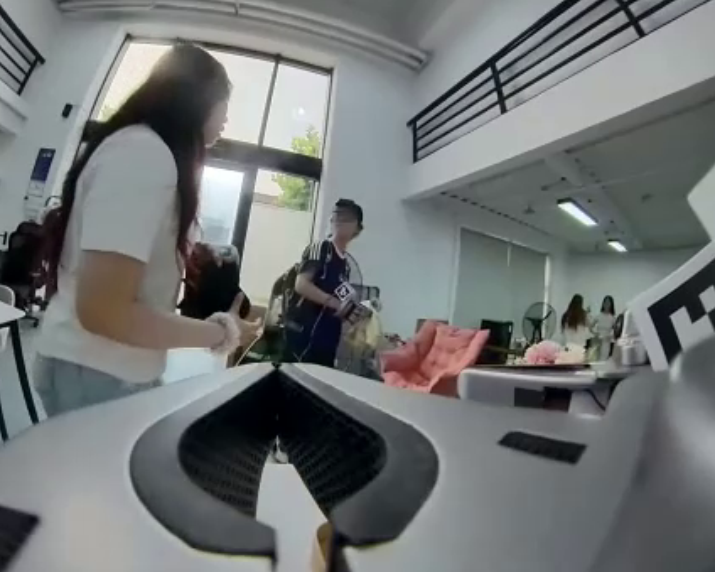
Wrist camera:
[request] Work out how far the point at (353,105) is from the camera's viewpoint. I need it in m. Return JSON.
[reply] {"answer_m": 3.19}
[request] From where the camera stands, is the point at (484,287) or the point at (228,193) closer? Return JSON.
[reply] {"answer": "point at (228,193)"}
[request] Roughly how far is the point at (484,287) from the point at (228,193) in the actual scene? I need it in m. Return JSON.
[reply] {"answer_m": 4.30}
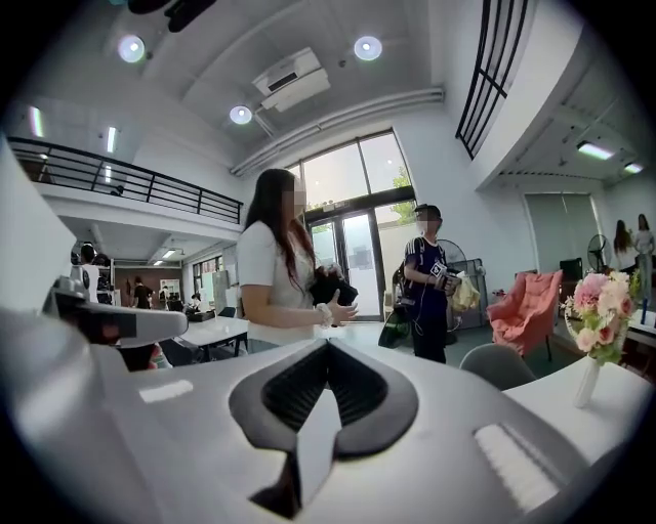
[request] Work out how far the point at (383,223) is from the camera's viewpoint. I need it in m. Return JSON.
[reply] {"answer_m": 3.09}
[request] From where the camera stands, is the point at (186,273) or the point at (216,200) closer? Return JSON.
[reply] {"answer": "point at (216,200)"}
[request] Roughly how far is the point at (353,211) from the point at (186,273) in the actual scene? I need it in m. Return JSON.
[reply] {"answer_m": 7.07}
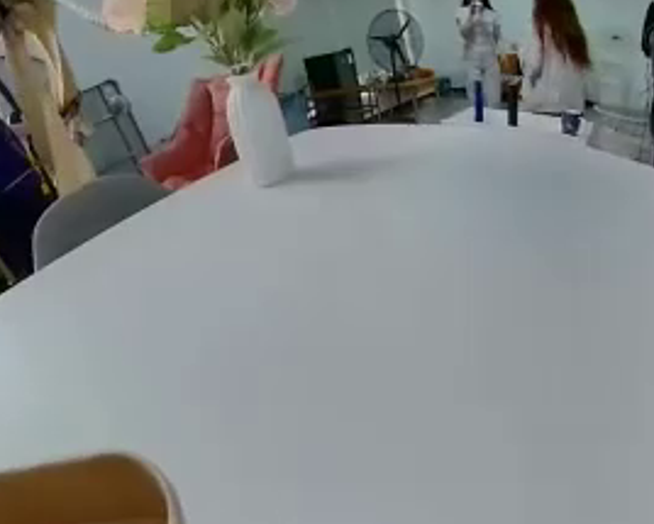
[request] Work out how far the point at (247,305) is from the camera's viewpoint. I need it in m. Return JSON.
[reply] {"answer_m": 0.24}
[request] From where the camera stands, is the point at (257,88) or the point at (362,145) closer? Return JSON.
[reply] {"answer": "point at (257,88)"}
[request] Roughly how far is the point at (257,88) from the point at (137,201) in the actual scene? I need it in m. Return JSON.
[reply] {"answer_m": 0.37}
